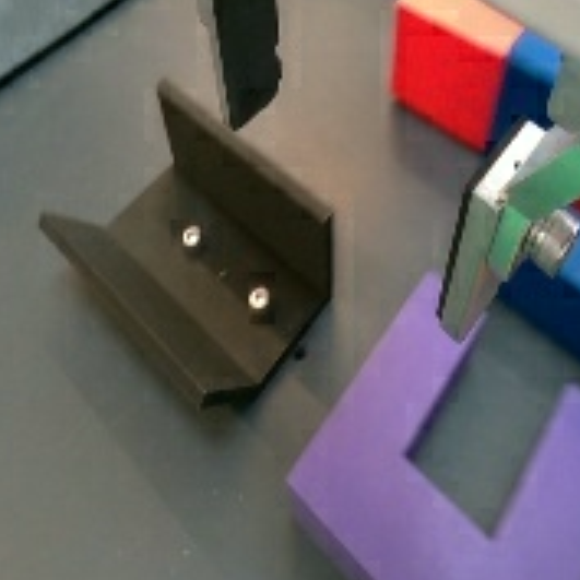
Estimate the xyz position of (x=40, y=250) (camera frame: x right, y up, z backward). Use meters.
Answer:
(-0.142, 0.017, -0.299)

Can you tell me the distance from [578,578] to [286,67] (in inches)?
11.49

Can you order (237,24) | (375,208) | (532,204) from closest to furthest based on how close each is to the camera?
1. (532,204)
2. (237,24)
3. (375,208)

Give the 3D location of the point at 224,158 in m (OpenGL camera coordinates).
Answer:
(-0.033, 0.051, -0.266)

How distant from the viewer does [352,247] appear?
0.933 ft

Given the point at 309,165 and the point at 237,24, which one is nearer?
the point at 237,24

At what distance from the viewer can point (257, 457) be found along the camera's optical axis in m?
0.233

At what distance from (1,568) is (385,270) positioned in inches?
8.09

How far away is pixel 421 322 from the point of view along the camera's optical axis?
0.224 m

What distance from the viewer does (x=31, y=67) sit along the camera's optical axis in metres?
0.381

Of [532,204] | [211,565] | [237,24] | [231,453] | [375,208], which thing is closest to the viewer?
[532,204]

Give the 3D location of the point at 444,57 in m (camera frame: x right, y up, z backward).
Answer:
(0.090, 0.102, -0.294)

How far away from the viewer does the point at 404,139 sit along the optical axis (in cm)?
32.2

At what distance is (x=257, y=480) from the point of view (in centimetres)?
22.7

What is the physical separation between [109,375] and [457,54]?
0.751 feet

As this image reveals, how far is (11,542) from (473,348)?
8.59 inches

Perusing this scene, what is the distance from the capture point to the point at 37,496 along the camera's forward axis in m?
0.232

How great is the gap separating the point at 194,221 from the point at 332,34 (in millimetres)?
165

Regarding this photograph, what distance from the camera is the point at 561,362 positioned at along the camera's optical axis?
24.3 centimetres

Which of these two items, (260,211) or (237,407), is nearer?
(237,407)

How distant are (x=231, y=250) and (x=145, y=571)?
4.98 inches

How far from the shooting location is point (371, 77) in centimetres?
35.2

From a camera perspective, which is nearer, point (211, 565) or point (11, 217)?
point (211, 565)
